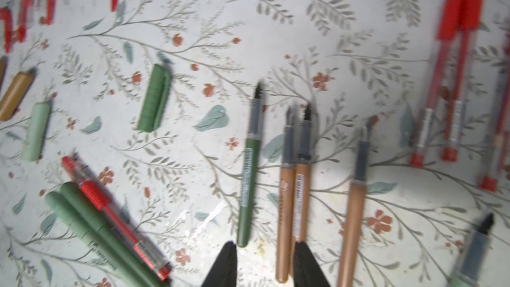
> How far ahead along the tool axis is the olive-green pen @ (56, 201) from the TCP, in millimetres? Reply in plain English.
In the pointing direction, the distance still to close between the jaws and the olive-green pen @ (56, 201) is 99 mm.
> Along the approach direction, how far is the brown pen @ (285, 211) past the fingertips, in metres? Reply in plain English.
Along where the gripper points, the separation between its tips and the brown pen @ (285, 211) is 0.062 m.
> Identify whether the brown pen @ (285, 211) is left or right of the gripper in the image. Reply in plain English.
The lateral correction needed for the brown pen @ (285, 211) is to the right.
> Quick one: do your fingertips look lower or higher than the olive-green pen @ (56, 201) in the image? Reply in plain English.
In the image, the fingertips appear lower than the olive-green pen @ (56, 201).
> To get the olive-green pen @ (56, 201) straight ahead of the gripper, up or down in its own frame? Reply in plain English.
For pointing at the olive-green pen @ (56, 201), the required vertical shift in the gripper frame is down.
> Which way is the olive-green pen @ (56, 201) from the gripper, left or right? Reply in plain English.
Relative to my fingers, the olive-green pen @ (56, 201) is on my left.
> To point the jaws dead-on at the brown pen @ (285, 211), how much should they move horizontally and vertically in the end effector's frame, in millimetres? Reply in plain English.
The alignment correction needed for the brown pen @ (285, 211) in gripper coordinates is 12 mm to the right and 39 mm down.
